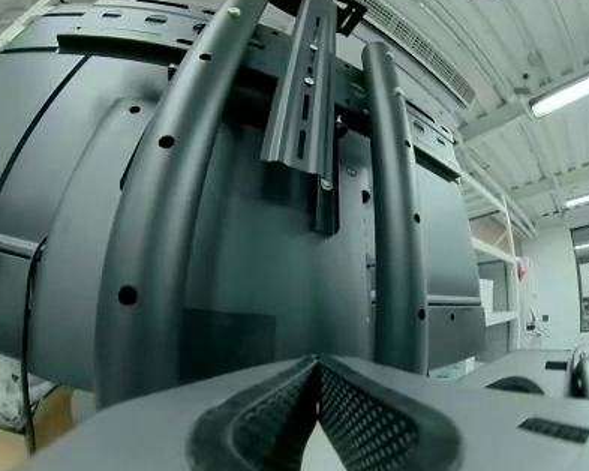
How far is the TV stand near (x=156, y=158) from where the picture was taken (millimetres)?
122 mm

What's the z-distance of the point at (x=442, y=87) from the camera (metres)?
1.28 m

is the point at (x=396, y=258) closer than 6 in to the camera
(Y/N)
N

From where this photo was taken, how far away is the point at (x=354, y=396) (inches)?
3 in

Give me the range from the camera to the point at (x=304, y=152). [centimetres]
22 cm

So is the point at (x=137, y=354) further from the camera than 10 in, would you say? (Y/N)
N

